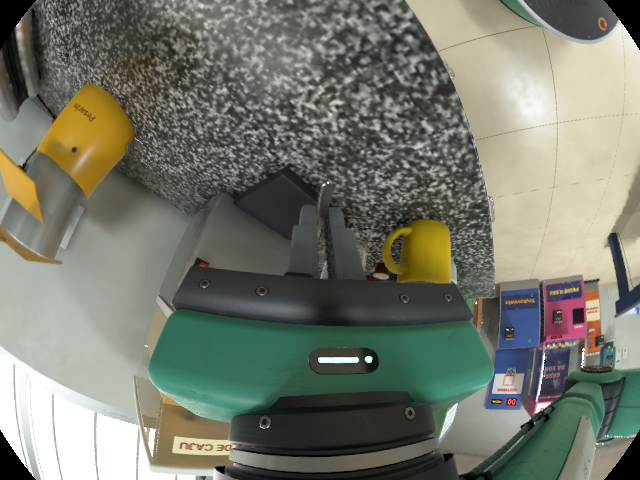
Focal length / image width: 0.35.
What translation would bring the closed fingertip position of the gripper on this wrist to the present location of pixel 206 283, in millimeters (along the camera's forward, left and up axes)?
(-95, 39, -31)

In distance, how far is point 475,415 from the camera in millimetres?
2104

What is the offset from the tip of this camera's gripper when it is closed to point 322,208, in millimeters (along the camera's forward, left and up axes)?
(-11, -1, 5)

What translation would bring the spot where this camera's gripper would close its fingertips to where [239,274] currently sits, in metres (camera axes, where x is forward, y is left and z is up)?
(-0.088, 0.029, -0.028)

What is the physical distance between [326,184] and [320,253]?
0.119 metres

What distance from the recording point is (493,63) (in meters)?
0.536

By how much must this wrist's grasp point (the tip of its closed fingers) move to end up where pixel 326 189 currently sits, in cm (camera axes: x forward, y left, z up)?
(-3.1, -0.4, 1.4)

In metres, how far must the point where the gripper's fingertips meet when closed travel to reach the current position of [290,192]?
0.151

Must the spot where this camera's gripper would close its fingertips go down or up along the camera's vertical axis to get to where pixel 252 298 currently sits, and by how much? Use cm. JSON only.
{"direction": "down", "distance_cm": 3.5}

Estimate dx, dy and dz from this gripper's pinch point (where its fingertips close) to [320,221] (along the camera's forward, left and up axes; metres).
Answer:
(0.001, 0.000, -0.002)

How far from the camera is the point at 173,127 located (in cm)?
24.4

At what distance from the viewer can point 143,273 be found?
423mm

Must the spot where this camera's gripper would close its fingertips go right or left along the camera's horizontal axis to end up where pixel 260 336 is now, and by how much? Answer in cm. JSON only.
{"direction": "left", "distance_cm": 1.7}

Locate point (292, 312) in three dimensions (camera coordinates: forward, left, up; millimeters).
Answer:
(66, 8, -22)

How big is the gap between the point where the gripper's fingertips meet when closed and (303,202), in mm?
158

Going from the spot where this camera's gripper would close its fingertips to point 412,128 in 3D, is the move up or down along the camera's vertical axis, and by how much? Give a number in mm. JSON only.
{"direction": "up", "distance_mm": 90}

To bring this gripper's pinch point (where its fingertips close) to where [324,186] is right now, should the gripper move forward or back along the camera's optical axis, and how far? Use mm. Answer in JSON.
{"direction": "back", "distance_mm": 35}

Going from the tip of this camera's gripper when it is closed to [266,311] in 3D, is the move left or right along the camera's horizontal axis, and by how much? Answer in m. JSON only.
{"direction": "left", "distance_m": 0.017}
